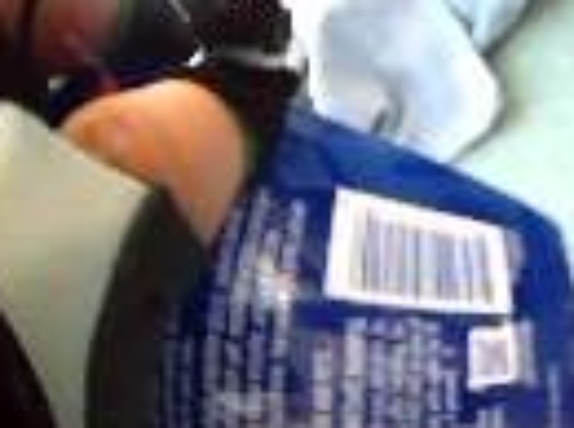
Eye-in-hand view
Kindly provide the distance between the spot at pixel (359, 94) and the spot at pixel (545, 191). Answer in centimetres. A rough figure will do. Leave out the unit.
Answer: 13
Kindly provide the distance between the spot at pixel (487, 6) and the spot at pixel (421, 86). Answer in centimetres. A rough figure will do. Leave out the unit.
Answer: 6
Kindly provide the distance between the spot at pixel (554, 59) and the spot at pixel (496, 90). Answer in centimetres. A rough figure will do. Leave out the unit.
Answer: 3
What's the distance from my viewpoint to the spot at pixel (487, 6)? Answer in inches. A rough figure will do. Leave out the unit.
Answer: 5
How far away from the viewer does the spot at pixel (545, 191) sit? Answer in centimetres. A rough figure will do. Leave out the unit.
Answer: 14
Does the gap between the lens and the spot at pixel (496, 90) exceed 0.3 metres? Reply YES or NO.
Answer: NO
